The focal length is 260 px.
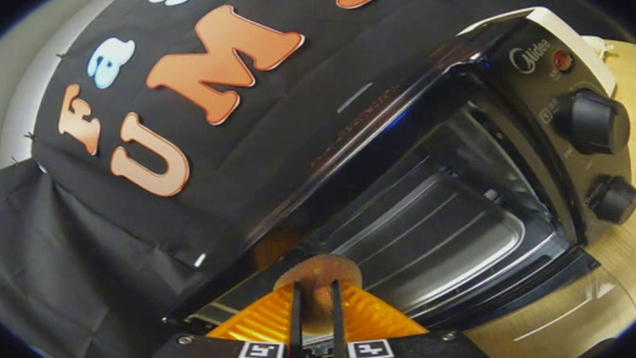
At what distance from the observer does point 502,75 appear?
77 mm

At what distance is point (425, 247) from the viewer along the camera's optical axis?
0.197 meters

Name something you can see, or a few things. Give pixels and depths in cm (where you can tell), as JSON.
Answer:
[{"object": "tray", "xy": [429, 230], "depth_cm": 20.8}, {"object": "toaster oven", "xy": [478, 158]}]

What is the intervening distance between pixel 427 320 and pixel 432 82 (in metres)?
0.192

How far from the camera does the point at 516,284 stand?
13.3 centimetres

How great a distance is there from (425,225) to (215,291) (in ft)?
0.601

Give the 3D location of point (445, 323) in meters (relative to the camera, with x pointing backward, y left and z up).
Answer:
(-0.161, -0.103, -0.129)

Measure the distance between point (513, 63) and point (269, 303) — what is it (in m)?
0.158

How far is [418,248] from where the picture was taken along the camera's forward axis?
205mm

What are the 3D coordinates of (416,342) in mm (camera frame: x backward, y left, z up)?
(-65, -32, -60)

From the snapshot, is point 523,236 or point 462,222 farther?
point 462,222

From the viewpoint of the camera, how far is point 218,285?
16.0 centimetres

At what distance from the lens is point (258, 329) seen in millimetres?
87

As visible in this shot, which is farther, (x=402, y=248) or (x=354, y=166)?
(x=402, y=248)

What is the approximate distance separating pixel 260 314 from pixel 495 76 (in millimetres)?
149

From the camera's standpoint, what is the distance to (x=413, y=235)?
22.3cm

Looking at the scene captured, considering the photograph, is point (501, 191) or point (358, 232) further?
point (358, 232)

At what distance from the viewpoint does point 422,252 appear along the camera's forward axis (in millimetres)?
196
